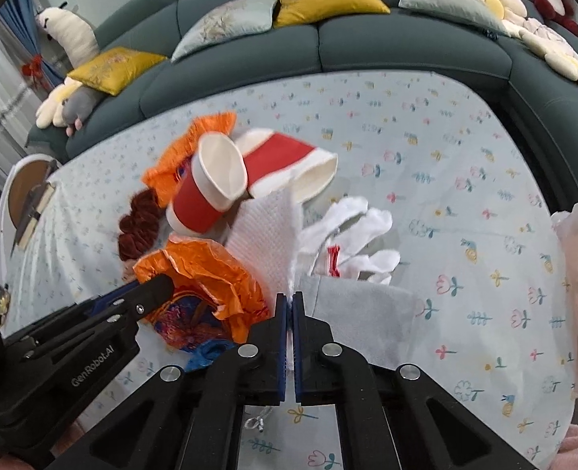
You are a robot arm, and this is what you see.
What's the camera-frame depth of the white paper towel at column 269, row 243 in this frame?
The depth is 15.5 cm.
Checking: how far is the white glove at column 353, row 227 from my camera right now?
Approximately 19.0 cm.
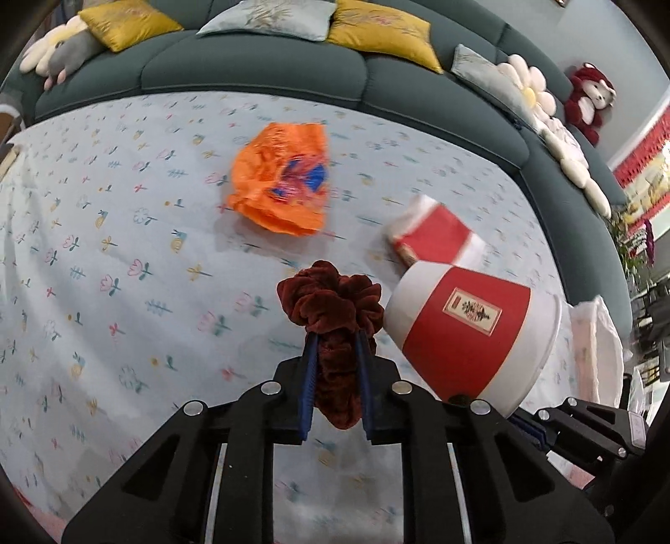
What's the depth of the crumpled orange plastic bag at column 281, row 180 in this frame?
The depth is 22.1 cm.
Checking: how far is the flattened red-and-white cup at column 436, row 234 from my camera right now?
Approximately 20.7 cm.
